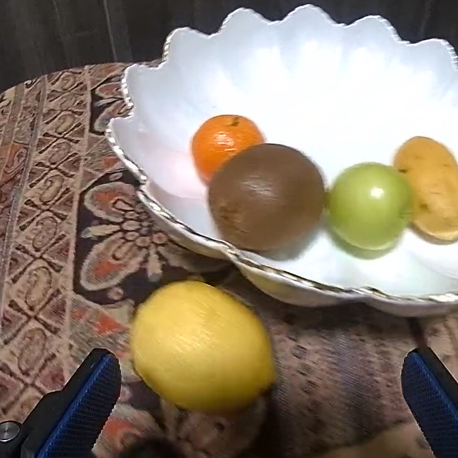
To get the yellow lemon to the green fruit @ (370, 205), which way does it have to go in the frame: down or up?

Up

Relative to the yellow lemon, is the small yellow-orange fruit @ (434, 188) closer to or farther from the camera?

Farther

Is the green fruit @ (370, 205) narrower than 9 centimeters or not? (Y/N)

Y

hey, in this photo is the brown fruit @ (266, 197) on the left or right side of the small yellow-orange fruit @ (434, 188)?

Left

